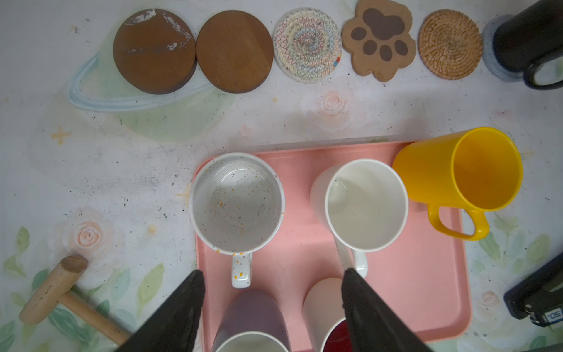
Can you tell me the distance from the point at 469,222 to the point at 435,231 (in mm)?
60

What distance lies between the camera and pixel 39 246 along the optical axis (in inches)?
10.18

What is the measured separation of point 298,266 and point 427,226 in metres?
0.202

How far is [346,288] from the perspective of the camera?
0.303 ft

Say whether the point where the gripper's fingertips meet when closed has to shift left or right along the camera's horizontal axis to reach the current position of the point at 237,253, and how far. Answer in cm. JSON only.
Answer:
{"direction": "left", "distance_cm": 3.3}

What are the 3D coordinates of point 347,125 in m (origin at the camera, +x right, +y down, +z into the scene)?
(0.111, -0.062, 0.299)

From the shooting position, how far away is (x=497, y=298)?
0.995 ft

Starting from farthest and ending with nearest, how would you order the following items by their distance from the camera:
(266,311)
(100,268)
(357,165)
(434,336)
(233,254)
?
(434,336) → (100,268) → (266,311) → (357,165) → (233,254)

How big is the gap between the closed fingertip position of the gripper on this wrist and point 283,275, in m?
0.205

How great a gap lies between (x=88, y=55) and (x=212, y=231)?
0.972 ft

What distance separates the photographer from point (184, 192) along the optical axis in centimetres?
27.6

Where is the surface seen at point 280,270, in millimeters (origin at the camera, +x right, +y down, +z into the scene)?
(9, 132, 278)

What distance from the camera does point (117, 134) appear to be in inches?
10.75

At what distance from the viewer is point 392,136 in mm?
303

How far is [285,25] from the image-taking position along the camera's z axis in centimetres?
29.3

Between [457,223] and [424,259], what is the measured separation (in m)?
0.071

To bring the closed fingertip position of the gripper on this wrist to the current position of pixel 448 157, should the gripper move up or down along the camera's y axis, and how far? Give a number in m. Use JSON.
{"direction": "up", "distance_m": 0.063}

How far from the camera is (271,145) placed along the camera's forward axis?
28.9cm

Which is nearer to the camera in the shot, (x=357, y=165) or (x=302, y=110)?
(x=357, y=165)

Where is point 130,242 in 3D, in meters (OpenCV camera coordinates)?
(-0.195, 0.092, 0.267)

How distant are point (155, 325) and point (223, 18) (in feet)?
1.087

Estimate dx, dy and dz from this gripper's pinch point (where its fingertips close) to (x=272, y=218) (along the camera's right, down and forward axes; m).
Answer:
(-0.001, -0.003, 0.115)

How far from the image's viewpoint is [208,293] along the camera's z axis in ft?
0.881

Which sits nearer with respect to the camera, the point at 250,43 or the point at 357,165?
the point at 357,165

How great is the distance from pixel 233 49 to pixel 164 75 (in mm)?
100

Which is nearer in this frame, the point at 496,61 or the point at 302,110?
the point at 302,110

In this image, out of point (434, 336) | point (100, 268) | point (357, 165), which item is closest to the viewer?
point (357, 165)
